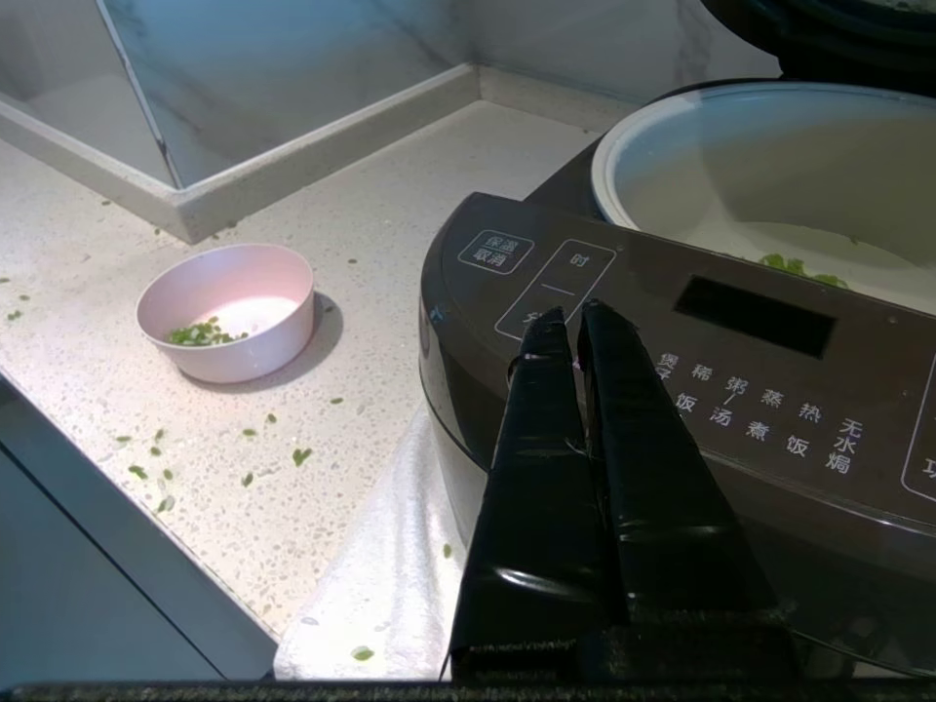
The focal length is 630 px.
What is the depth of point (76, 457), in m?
0.414
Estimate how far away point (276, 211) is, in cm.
60.1
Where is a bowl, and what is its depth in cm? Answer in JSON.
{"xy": [243, 284], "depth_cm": 48.9}
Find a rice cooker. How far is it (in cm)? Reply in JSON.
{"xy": [867, 247], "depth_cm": 40.5}
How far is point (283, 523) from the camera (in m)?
0.356
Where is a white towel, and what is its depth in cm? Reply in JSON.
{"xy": [377, 610], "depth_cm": 31.3}
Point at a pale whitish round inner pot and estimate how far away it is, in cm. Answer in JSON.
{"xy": [927, 201], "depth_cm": 36.9}
